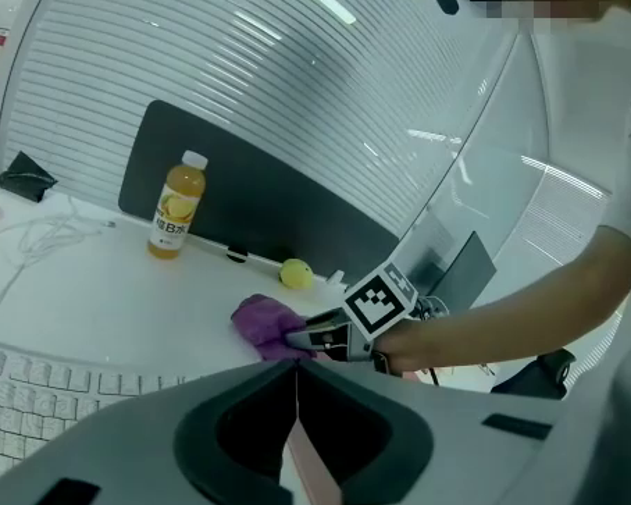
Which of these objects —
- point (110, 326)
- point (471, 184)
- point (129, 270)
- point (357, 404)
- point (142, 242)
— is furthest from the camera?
point (471, 184)

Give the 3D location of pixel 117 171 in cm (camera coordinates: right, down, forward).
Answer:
(-39.8, -16.9, 30.7)

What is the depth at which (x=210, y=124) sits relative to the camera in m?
0.328

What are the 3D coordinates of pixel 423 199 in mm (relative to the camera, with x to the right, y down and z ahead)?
(401, -196, 734)

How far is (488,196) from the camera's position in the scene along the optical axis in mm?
956

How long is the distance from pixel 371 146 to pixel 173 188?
0.497 metres

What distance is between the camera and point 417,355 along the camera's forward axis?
23.7cm

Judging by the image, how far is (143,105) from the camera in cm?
27.6

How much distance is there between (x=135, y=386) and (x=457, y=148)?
1.026m

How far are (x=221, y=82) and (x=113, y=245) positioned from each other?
1.210 feet

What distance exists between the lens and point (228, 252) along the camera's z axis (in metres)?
0.470

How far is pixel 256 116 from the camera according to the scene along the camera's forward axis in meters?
0.388

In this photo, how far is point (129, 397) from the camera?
0.389 ft

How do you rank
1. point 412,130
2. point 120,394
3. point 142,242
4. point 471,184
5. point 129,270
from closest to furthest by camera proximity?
point 120,394 → point 129,270 → point 142,242 → point 412,130 → point 471,184

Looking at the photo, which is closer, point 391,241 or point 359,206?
point 359,206

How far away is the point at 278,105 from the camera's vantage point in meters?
0.394

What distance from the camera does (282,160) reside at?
0.465 m

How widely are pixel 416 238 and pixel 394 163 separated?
0.364 metres

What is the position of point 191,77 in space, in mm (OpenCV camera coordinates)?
(-228, -338, 292)

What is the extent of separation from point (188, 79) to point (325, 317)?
501mm

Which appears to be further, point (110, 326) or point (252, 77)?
point (252, 77)

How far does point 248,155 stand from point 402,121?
1.482 ft

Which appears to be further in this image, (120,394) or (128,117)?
(128,117)
